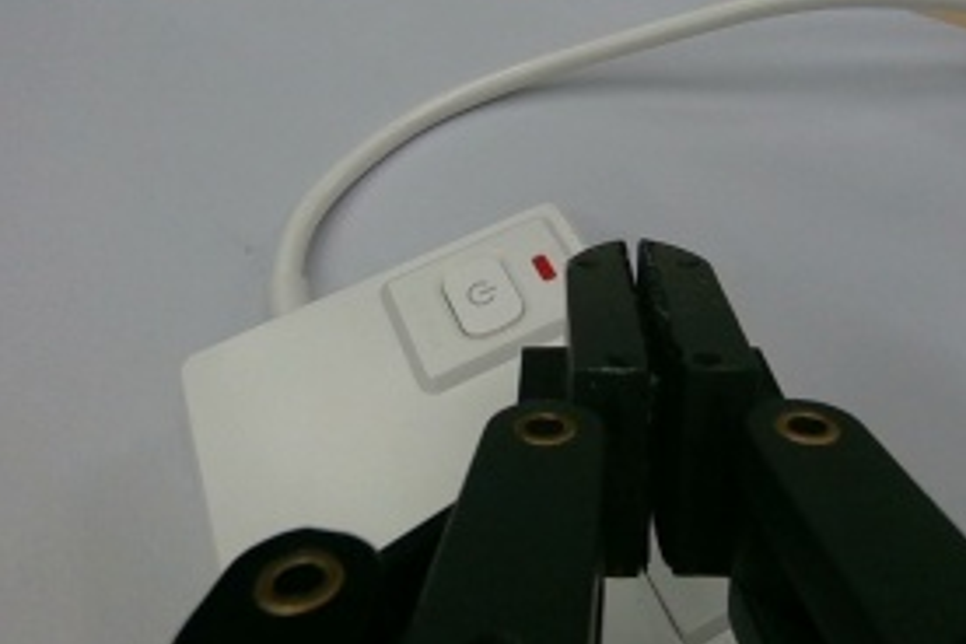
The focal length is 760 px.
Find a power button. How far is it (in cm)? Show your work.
Pixel: (481, 295)
Opposite edges: (453, 310), (509, 282)
Span in the image = √((509 − 453)² + (310 − 282)²) = 63 px
Real span ≈ 1.2 cm
Distance from the camera = focal length × real span ÷ span in the image = 760 × 1.2 ÷ 63 = 14.5 cm
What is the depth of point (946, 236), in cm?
18.3
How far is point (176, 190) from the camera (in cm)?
21.4
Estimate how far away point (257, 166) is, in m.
0.22
